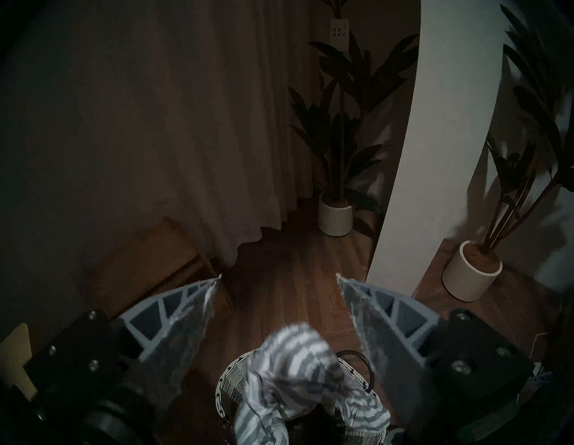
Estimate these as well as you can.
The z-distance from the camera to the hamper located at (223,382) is 494 millimeters.
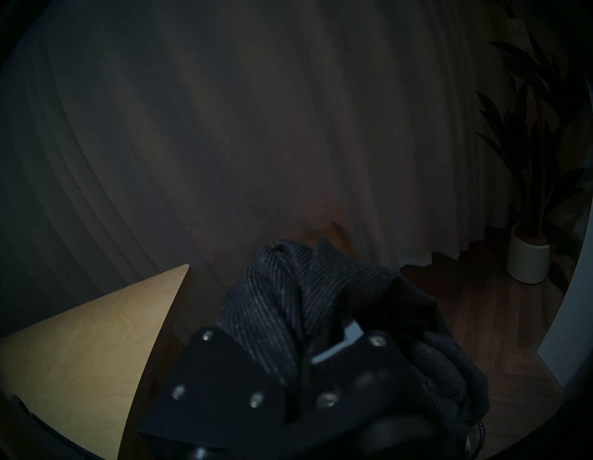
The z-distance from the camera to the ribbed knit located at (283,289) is 86 millimeters.
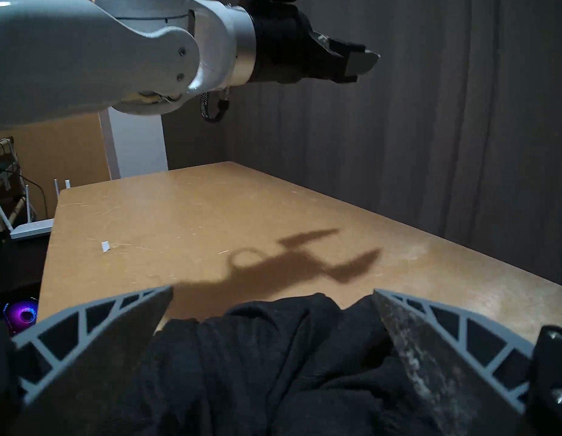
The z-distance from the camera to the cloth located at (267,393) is 153 millimeters.
